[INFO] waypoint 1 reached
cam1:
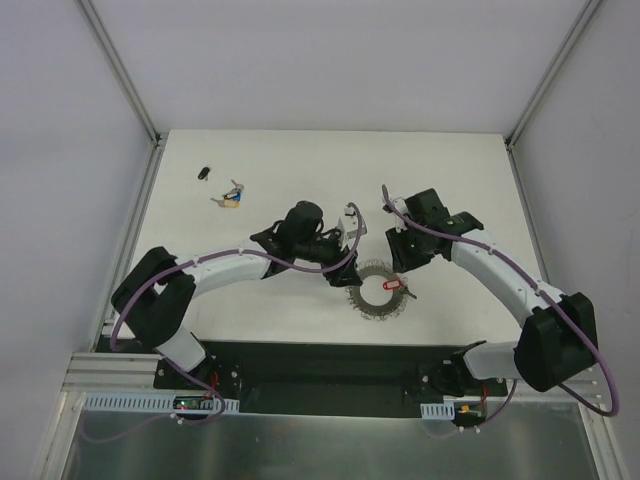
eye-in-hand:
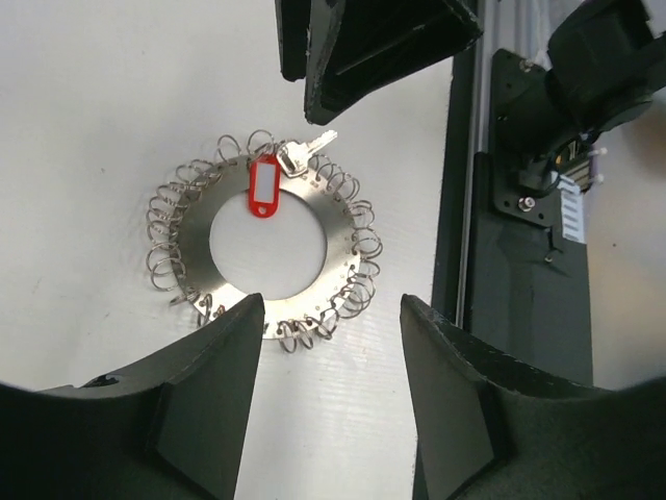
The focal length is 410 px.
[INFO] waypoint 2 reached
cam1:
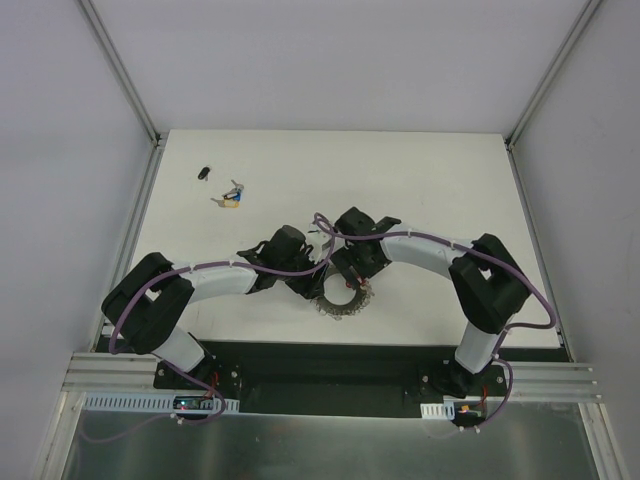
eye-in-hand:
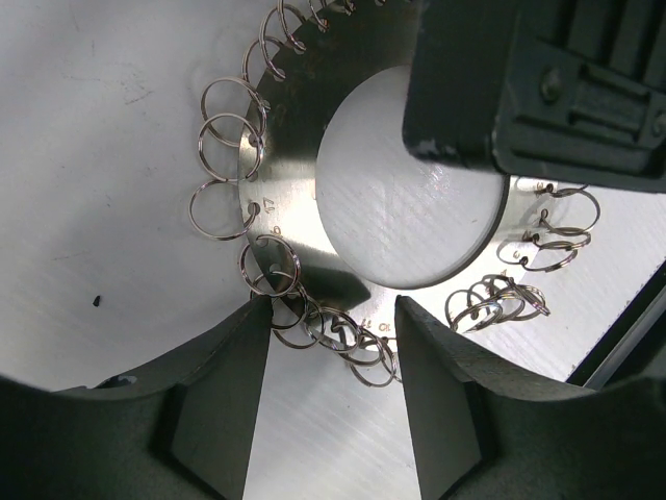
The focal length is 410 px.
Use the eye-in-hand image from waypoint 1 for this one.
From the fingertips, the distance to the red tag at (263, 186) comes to eighteen centimetres.
